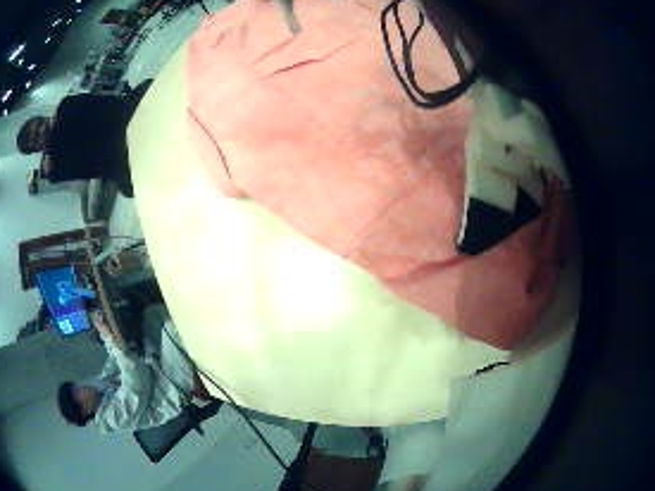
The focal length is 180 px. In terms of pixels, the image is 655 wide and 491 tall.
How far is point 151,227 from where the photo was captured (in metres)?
0.237

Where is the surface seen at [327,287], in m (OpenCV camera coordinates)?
(0.001, 0.040, 0.173)

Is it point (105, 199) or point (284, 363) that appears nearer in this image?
point (284, 363)

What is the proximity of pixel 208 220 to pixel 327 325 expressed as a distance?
0.196 m

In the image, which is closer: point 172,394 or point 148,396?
point 148,396

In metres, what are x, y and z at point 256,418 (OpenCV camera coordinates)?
(-0.547, 1.723, 1.176)

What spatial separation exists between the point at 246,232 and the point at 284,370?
188 millimetres

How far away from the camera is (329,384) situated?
0.607 feet

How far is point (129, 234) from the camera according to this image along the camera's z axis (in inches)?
58.89

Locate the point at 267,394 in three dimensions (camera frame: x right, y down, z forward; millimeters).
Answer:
(-75, 236, 213)

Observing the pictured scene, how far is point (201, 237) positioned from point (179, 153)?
144 millimetres

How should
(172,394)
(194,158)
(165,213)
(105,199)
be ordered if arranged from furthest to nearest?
(105,199), (172,394), (165,213), (194,158)

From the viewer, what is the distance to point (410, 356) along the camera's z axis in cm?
16.1

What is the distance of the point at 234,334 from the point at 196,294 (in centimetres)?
9.4

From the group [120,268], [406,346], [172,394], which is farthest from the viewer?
[120,268]

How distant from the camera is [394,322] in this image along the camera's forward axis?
0.532 feet

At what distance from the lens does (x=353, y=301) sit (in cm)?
16.9

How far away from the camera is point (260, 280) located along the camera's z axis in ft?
0.620

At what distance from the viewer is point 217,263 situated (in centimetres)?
20.2

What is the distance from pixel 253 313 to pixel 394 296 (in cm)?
16.0

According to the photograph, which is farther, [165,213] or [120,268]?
[120,268]

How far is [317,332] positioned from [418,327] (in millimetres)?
100

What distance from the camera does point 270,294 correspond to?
0.188 meters
